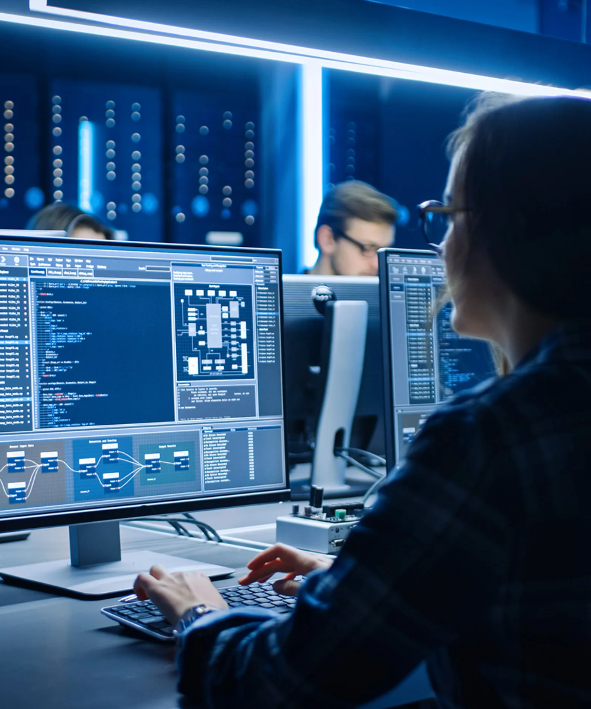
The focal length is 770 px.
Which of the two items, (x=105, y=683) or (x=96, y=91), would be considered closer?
(x=105, y=683)

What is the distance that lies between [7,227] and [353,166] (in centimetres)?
203

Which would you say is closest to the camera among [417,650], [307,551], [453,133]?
[417,650]

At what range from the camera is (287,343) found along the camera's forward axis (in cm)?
172

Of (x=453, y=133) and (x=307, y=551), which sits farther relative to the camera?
(x=307, y=551)

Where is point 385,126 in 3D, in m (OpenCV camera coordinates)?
(0.56, -1.42, 4.75)

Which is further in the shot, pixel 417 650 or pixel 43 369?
pixel 43 369

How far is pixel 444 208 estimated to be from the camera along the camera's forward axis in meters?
0.76

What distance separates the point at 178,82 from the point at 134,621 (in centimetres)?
407

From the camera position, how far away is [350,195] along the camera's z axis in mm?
3064

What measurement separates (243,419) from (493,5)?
3314mm

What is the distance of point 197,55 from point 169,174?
0.74 meters

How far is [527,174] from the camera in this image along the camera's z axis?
0.61 metres

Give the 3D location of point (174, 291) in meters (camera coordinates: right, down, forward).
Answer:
(-0.18, -0.09, 1.15)

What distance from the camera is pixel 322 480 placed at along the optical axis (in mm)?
1706

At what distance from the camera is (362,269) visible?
3.05 meters

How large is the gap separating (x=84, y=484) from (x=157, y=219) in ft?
11.5

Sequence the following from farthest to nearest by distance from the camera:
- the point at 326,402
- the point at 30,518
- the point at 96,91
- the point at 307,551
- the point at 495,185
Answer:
the point at 96,91 → the point at 326,402 → the point at 307,551 → the point at 30,518 → the point at 495,185

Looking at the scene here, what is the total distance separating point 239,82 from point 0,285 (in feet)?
12.8

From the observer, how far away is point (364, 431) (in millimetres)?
1867

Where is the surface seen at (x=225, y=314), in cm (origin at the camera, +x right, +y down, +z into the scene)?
(-11, -6, 120)

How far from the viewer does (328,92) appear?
4.58 m

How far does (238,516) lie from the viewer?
161 cm
